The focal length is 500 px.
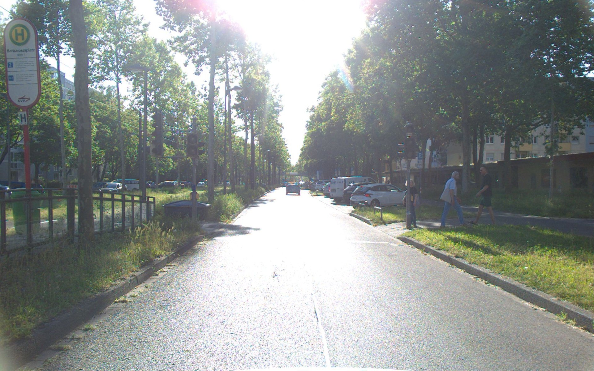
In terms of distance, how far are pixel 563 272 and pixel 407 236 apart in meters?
6.66

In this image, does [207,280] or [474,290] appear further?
[207,280]

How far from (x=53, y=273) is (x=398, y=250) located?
7.70 meters

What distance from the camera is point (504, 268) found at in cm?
839

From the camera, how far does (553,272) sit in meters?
7.53

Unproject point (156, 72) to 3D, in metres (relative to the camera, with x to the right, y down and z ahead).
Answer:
(-15.80, -11.40, 54.39)

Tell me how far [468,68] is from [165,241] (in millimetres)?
22965

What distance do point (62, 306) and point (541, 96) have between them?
29554 millimetres

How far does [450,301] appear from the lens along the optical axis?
21.8 ft

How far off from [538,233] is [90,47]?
34.7 feet

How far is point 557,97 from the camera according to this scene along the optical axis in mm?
29126

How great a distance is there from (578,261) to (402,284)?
123 inches

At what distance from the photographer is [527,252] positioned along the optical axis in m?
9.33

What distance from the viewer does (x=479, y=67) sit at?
28.2 m

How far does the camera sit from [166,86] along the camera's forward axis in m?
55.1

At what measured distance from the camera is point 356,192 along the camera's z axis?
28943mm

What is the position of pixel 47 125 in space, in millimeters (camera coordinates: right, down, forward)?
(-25395, -5467, 49817)

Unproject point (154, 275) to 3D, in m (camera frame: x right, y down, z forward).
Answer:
(-2.36, 1.43, 8.00)

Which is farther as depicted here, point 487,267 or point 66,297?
point 487,267

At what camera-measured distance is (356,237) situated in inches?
571

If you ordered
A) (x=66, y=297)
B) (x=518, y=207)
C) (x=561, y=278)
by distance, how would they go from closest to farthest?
(x=66, y=297) < (x=561, y=278) < (x=518, y=207)

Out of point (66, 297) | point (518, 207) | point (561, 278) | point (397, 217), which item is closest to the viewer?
point (66, 297)
